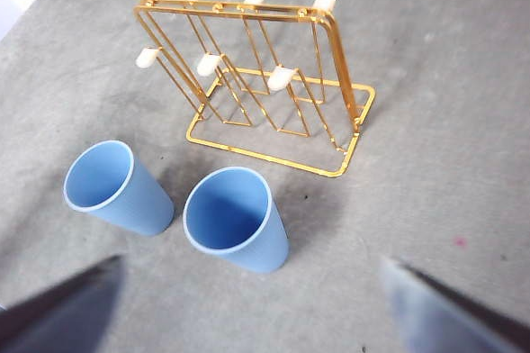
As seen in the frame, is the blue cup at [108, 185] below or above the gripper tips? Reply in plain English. In the frame, the blue cup at [108, 185] is above the gripper tips.
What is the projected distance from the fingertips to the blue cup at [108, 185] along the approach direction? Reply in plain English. 34.4 cm.
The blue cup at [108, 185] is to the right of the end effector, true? No
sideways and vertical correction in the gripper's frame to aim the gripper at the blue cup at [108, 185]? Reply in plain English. Shift 18.2 cm to the left and 10.0 cm down.
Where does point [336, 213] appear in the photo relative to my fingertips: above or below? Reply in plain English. In the photo, point [336, 213] is above the fingertips.
